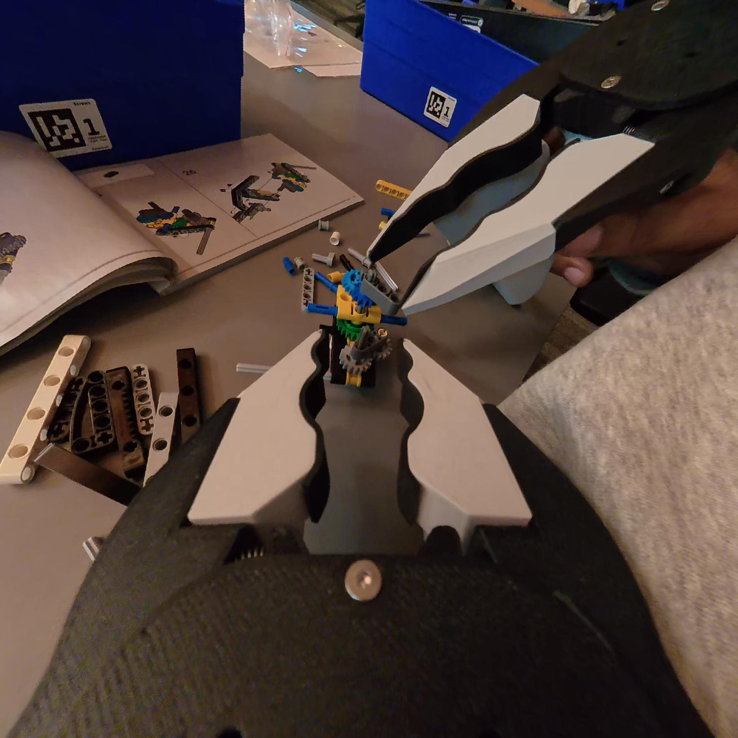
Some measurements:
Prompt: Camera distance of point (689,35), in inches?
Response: It's roughly 4.4 inches from the lens.

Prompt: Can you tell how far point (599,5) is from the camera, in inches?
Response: 42.5 inches, roughly.

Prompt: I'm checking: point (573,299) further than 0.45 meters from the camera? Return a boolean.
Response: false

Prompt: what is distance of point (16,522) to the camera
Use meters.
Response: Maybe 0.117 meters.

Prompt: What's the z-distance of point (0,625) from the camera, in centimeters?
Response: Close to 10.3 centimeters.

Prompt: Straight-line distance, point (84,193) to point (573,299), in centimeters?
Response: My estimate is 38.7 centimeters.

